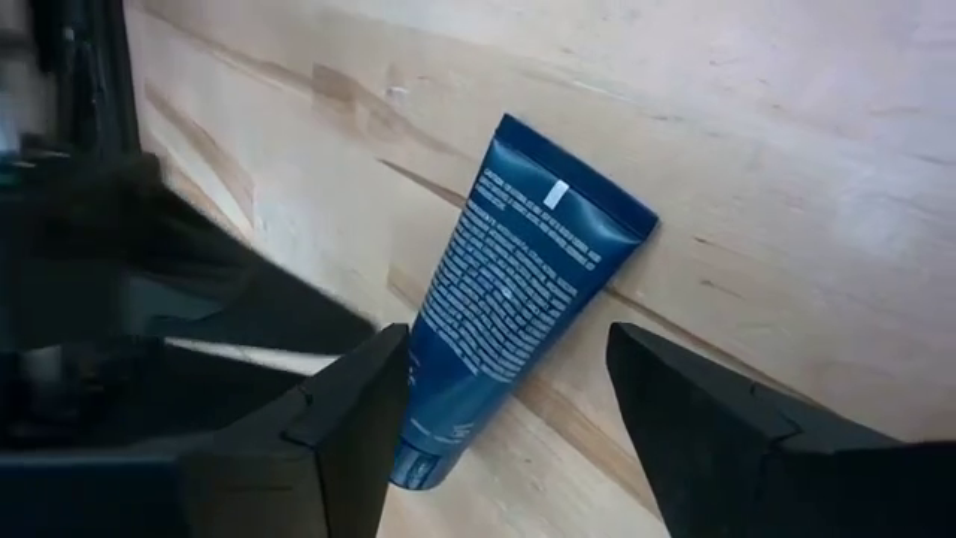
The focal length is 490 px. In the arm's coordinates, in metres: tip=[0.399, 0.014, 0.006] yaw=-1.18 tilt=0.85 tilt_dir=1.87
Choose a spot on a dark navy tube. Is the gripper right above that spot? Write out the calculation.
Dark navy tube: pixel (553, 226)
Going straight down, the gripper lands at: (538, 341)
Error right in the picture ≈ 0.001 m
Error up in the picture ≈ 0.027 m
Picture right, in the arm's axes = (cos(yaw), sin(yaw)) = (cos(-1.18), sin(-1.18)) = (0.381, -0.925)
Picture up, in the arm's axes = (-sin(yaw), cos(yaw)) = (0.925, 0.381)
Move = error right · picture right + error up · picture up = 0.001 · (0.381, -0.925) + 0.027 · (0.925, 0.381) = (0.025, 0.009) m
Goal = tip + move = (0.399, 0.014) + (0.025, 0.009) = (0.424, 0.023) m
Distance to move = √(0.025² + 0.009²) = 0.027 m
Lined up (within 0.02 m)? 0.027 ≥ 0.02, so no
